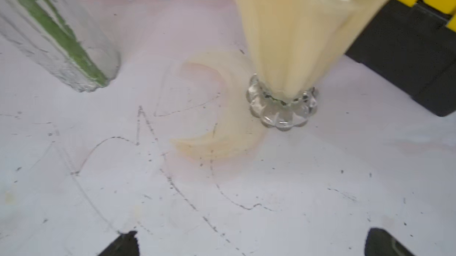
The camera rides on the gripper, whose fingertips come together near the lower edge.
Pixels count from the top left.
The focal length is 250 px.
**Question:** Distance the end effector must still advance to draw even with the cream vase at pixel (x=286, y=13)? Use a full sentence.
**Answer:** The cream vase at pixel (x=286, y=13) lies ahead of the gripper tips, along the gripper axis, by 8.3 cm.

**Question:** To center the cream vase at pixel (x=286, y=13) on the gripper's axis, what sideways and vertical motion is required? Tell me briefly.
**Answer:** It's 1.9 cm to the right and 6.8 cm up.

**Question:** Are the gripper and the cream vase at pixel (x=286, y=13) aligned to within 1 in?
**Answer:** no

